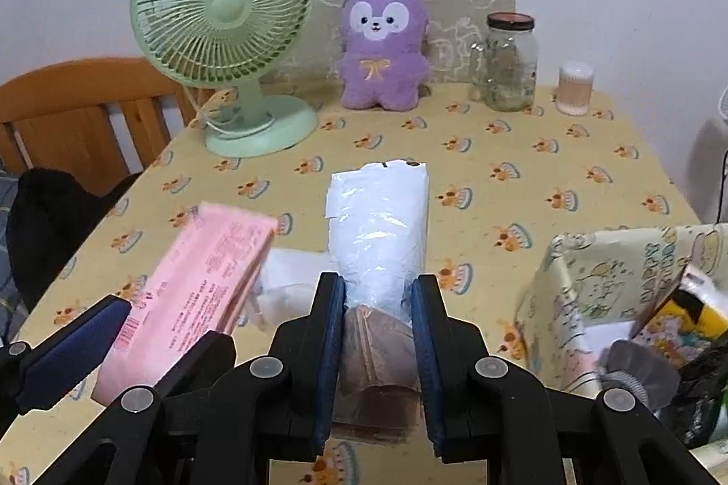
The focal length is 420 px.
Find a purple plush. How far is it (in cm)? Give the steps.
Location: (384, 43)
Opposite edges: (343, 39), (424, 39)
Apparent span = 424 − 343 = 81 px
Real span ≈ 12.2 cm
Distance from the camera = focal length × real span / apparent span = 420 × 12.2 / 81 = 63.3 cm
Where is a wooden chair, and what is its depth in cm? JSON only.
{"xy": [73, 111], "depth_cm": 79.1}
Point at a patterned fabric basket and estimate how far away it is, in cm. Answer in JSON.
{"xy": [585, 261], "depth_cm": 23.8}
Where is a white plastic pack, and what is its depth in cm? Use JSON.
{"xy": [378, 233], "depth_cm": 13.0}
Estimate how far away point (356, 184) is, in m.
0.144
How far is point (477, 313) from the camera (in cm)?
31.5
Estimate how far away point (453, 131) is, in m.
0.569
